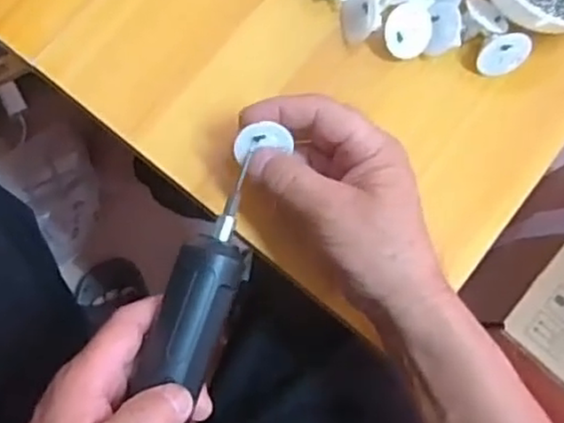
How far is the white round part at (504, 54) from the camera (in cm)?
43.4
